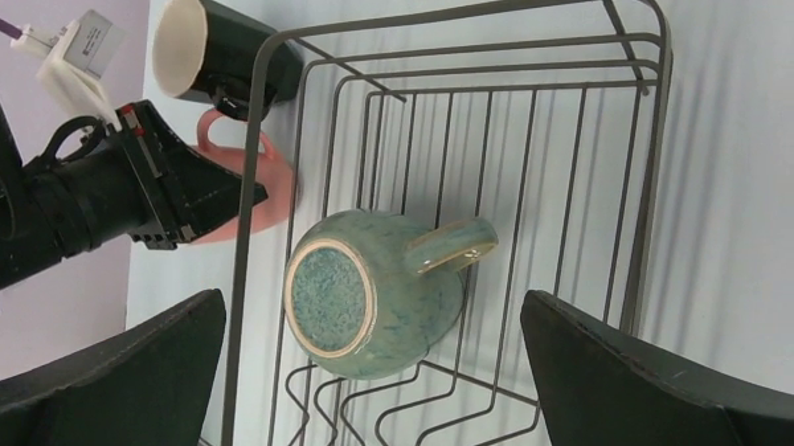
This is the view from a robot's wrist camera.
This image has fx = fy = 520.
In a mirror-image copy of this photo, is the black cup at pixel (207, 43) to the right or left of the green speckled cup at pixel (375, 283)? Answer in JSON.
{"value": "right"}
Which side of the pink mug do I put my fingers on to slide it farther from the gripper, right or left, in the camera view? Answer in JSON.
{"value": "right"}
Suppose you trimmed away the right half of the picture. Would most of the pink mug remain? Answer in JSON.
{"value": "yes"}
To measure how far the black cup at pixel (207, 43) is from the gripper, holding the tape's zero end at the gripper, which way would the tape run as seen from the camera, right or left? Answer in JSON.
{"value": "left"}
